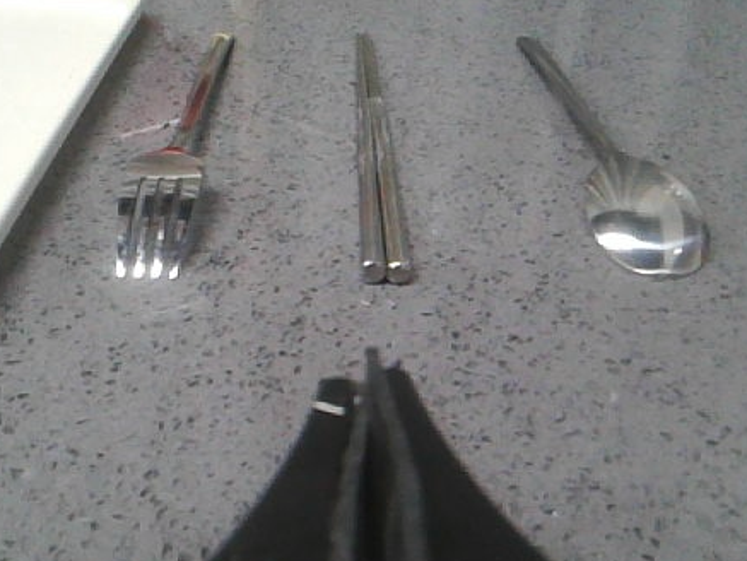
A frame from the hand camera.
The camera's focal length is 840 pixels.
Horizontally in the photo, is the path from the spoon near [616, 170] to the fork near [168, 170] to the right or to the left?
left
Moving forward 7 cm, would the gripper's fingertips stop short of the fork near [168, 170]?
yes
Moving 10 cm along the pointing direction, do the gripper's fingertips overshoot the spoon near [616, 170]?
no
